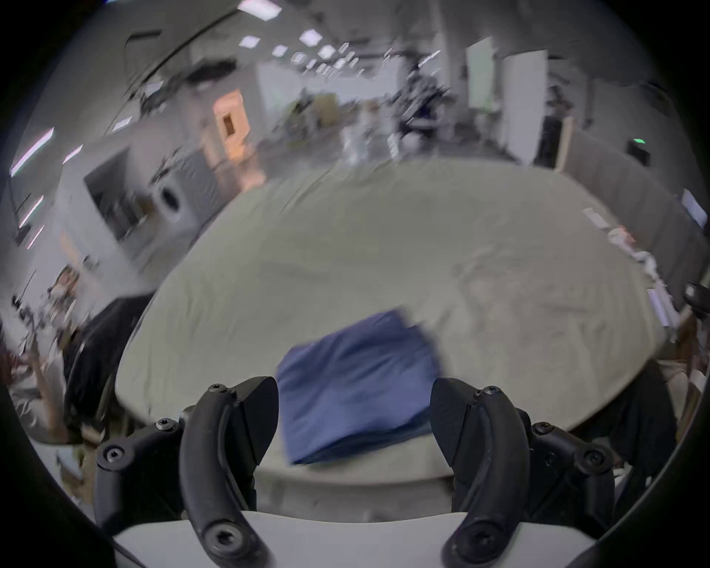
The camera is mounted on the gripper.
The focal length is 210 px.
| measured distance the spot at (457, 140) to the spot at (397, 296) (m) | 4.120 |
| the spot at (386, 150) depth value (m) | 2.824 |
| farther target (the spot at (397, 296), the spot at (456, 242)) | spot at (456, 242) |
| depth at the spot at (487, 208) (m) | 0.517 |
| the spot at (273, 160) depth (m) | 3.942 |
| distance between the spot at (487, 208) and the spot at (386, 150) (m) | 2.965 |
